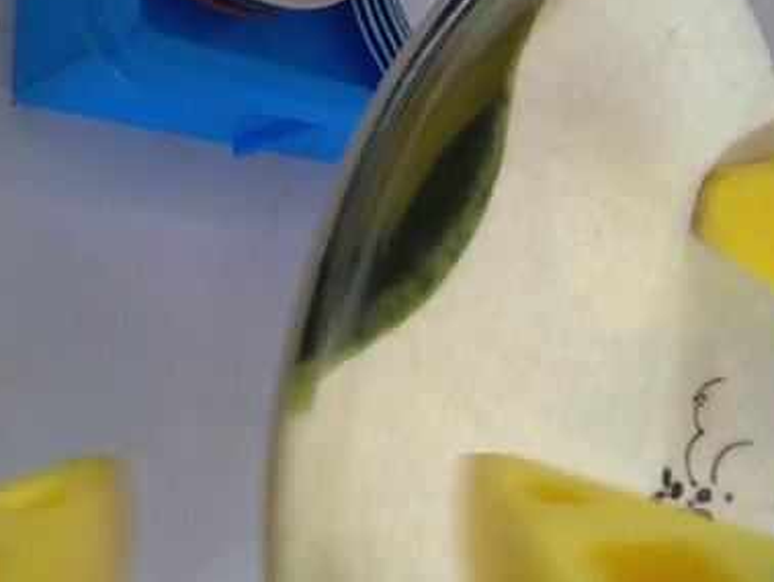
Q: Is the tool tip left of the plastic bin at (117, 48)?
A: No.
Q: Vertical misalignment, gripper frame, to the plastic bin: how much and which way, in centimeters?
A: Up by 1.5 cm.
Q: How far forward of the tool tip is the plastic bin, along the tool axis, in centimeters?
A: 13.9 cm.
